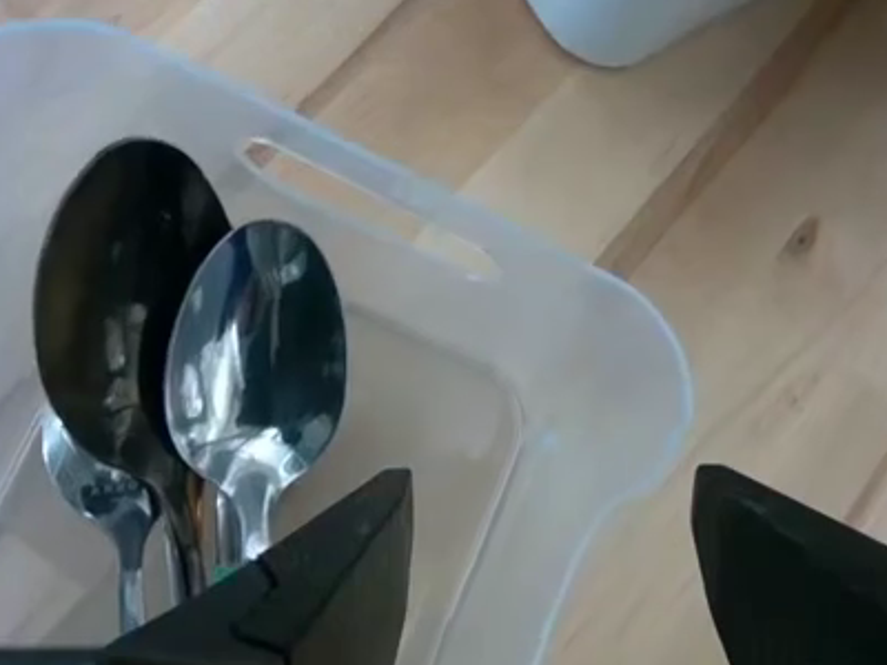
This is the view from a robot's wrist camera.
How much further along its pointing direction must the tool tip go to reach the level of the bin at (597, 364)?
4.2 inches.
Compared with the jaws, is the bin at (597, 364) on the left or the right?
Right.
